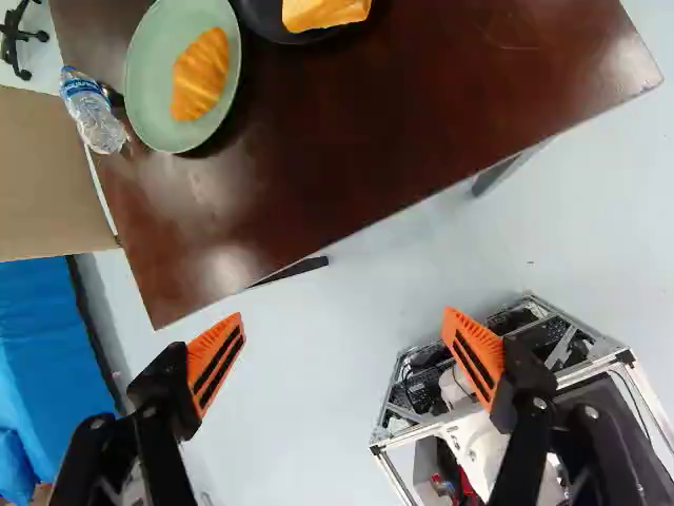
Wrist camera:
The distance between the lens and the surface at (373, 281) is 1.07 metres.
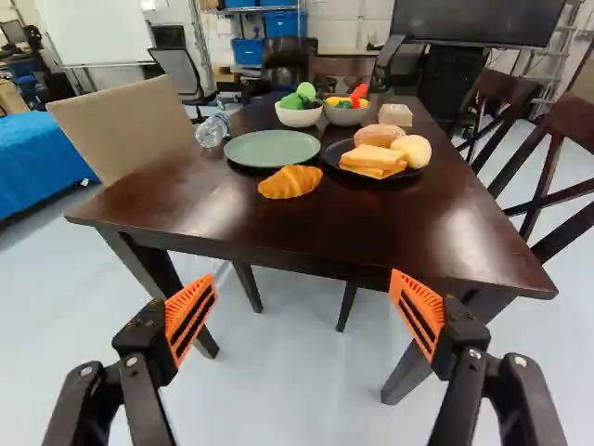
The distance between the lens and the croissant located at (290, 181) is 0.42 metres.
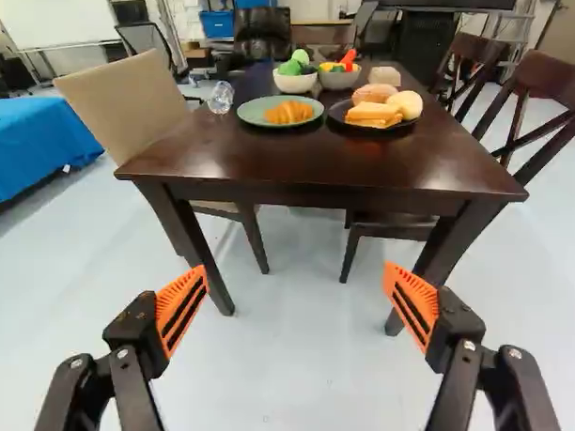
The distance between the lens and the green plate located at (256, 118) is 0.65 metres.
